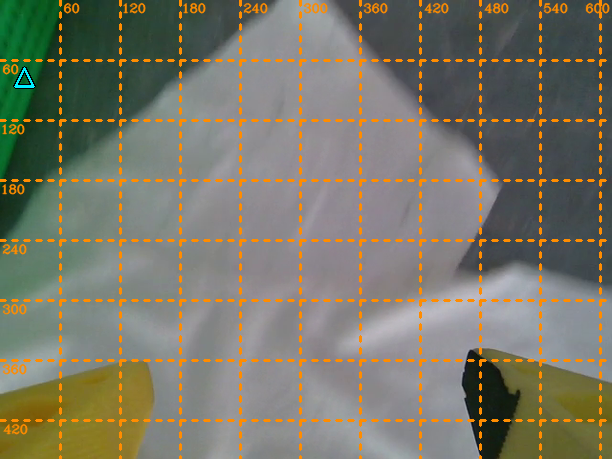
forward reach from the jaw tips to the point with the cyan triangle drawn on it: 14.3 cm
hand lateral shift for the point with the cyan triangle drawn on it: Left: 15.1 cm
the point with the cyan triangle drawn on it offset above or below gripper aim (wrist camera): Up: 5.9 cm
